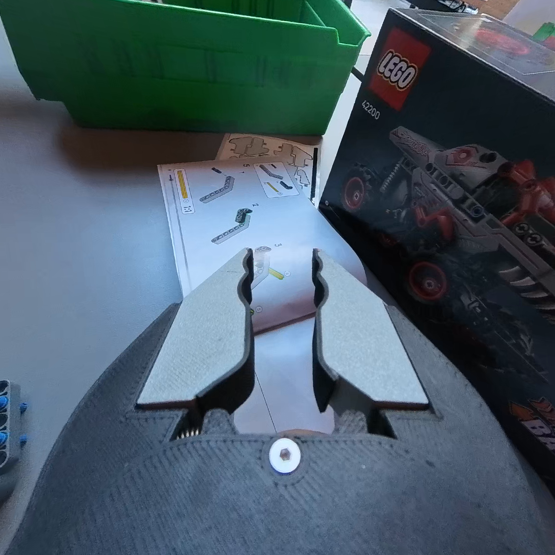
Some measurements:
Estimate the camera's range to pixel <354, 205>. (Unit: inches) Number only. Answer: 8.2
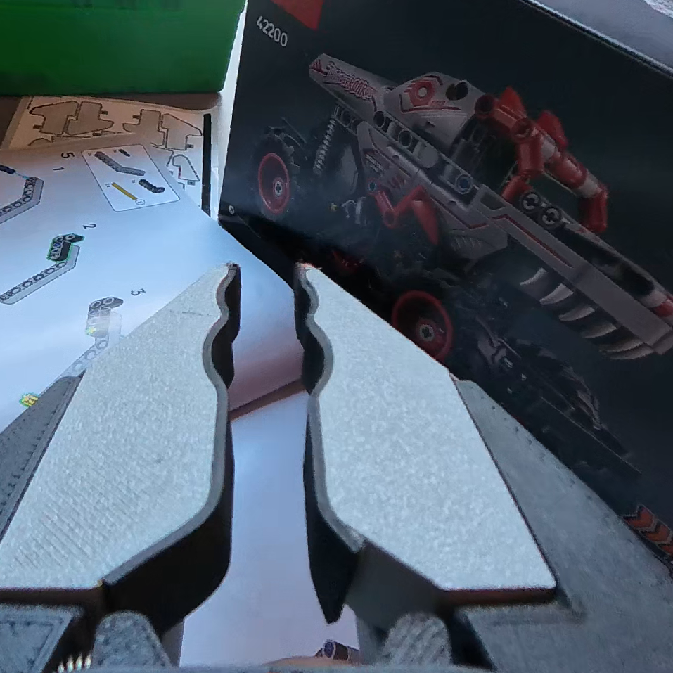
Estimate the camera's range to pixel <267, 417>. (Unit: inches) Number only. Answer: 8.1
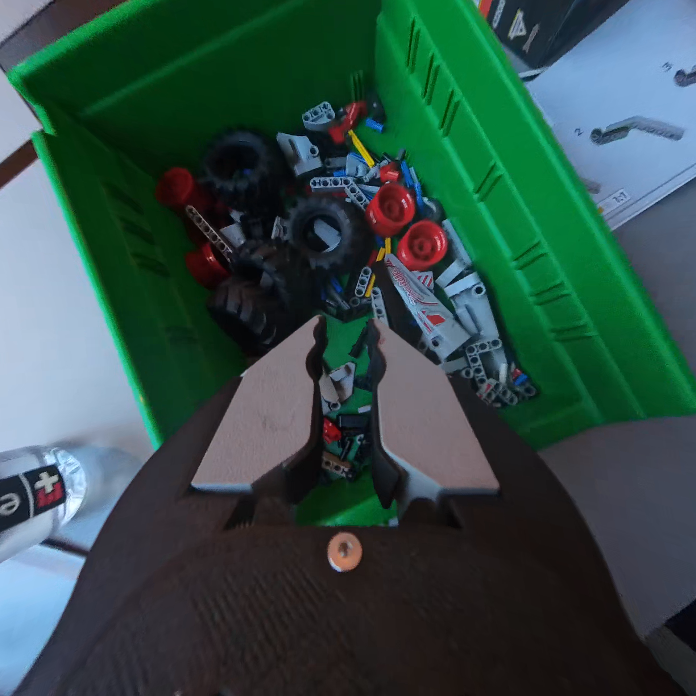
Estimate the camera's range to pixel <459, 316>. (Unit: inches) Number only. Answer: 8.2
